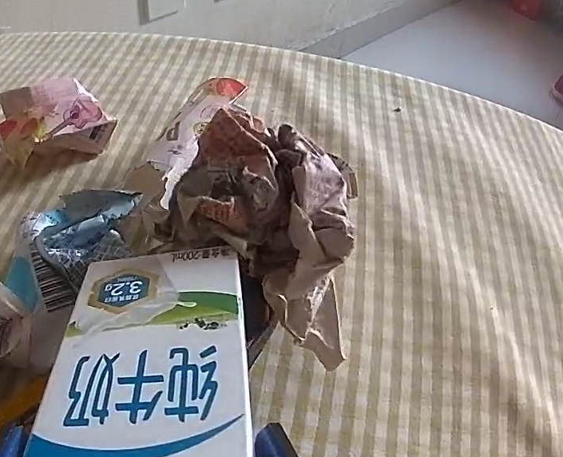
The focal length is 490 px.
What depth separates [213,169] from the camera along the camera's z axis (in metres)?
0.16

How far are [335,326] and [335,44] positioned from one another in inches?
48.70

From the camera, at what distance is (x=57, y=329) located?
7.13 inches

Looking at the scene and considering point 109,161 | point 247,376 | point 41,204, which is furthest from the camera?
point 109,161

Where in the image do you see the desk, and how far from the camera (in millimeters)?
(459, 295), 244 millimeters

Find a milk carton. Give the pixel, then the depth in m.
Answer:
(140, 415), 0.098 m

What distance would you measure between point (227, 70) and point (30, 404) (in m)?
0.29

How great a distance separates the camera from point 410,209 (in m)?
0.28

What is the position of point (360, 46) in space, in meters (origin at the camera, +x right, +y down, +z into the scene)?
(0.265, -0.549, 1.417)

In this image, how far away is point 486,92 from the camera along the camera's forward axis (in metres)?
1.39

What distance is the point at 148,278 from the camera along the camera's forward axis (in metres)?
0.14

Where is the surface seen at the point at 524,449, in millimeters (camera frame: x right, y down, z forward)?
(119, 91, 191)

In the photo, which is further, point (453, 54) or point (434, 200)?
point (453, 54)

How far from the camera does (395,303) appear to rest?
0.24 meters

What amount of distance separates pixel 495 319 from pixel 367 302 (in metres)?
0.07

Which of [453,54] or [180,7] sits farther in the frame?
[453,54]

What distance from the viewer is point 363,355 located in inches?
8.43

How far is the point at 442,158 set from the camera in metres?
0.32

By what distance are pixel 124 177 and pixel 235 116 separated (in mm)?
131
